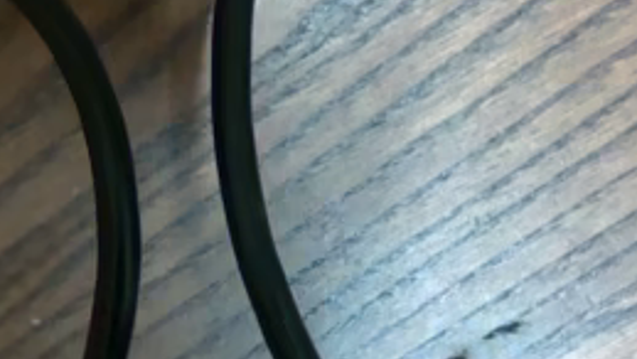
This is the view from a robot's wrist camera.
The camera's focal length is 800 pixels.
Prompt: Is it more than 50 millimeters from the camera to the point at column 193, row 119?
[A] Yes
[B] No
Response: A

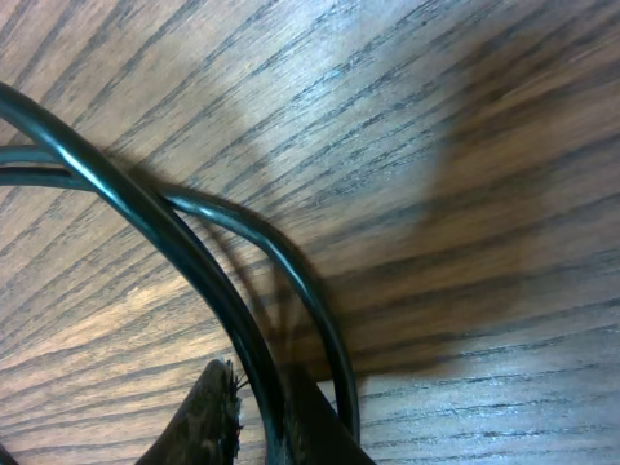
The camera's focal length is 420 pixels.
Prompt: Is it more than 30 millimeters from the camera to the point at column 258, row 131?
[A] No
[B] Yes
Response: B

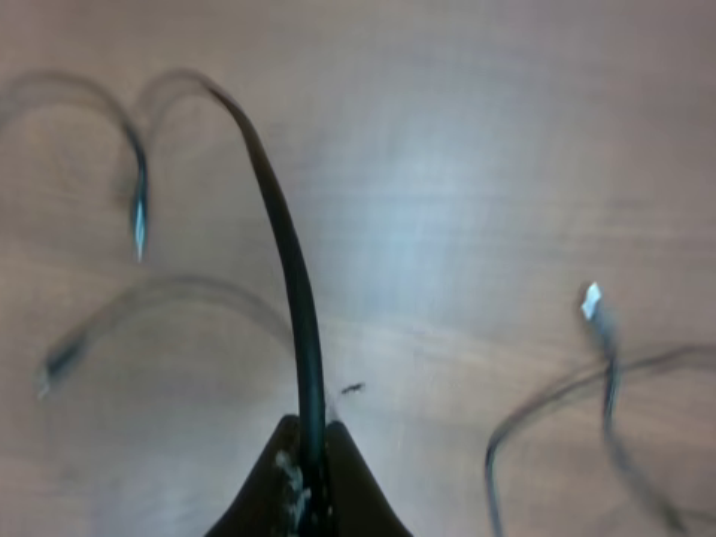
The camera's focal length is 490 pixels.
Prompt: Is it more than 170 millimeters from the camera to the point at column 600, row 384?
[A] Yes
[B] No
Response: A

